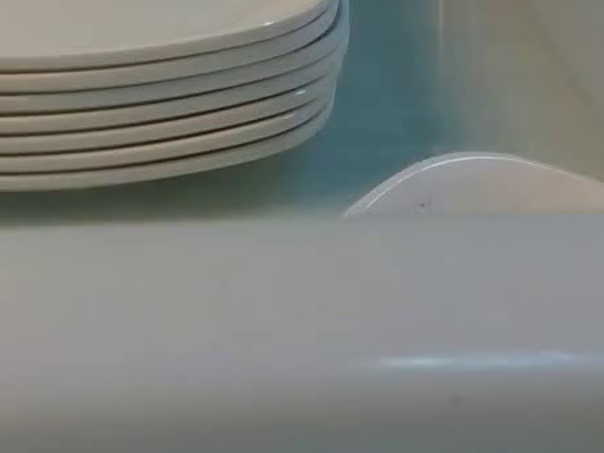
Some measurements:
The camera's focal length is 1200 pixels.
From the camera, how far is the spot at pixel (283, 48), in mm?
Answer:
About 354 millimetres.
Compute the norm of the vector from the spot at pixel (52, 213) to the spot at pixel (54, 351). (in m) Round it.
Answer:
That's roughly 0.26 metres.
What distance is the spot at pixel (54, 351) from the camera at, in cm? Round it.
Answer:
Its depth is about 12 centimetres.
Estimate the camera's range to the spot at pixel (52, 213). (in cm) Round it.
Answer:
It's 38 centimetres away.
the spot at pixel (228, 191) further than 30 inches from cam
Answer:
nope
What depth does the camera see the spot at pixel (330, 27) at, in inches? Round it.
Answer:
15 inches, roughly.
